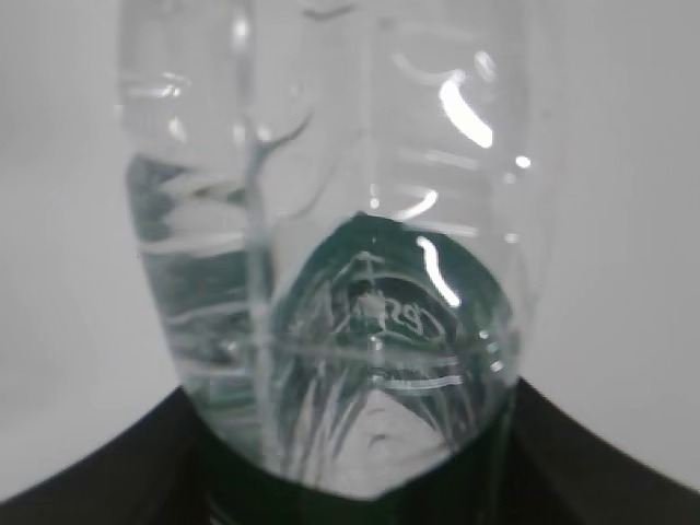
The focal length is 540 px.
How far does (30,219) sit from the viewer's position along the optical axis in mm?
211

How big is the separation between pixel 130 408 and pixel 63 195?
0.12 m

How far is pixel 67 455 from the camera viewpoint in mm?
233

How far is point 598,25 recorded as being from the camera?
0.28m

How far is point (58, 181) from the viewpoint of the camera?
0.23m

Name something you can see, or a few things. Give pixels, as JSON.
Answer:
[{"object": "bottle", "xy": [340, 275]}]

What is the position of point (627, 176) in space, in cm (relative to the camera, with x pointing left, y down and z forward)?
(-14.0, -3.3, 27.6)

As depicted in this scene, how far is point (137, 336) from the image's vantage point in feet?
0.94

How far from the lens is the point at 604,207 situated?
0.28m

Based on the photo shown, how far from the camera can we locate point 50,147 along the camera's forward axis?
221 mm

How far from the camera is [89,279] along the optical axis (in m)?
0.25

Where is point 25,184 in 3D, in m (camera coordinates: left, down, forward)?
(0.126, -0.022, 0.209)

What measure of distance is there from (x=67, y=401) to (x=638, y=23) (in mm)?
328

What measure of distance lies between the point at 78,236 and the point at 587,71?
0.26 metres

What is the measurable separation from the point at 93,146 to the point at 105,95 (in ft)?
0.09
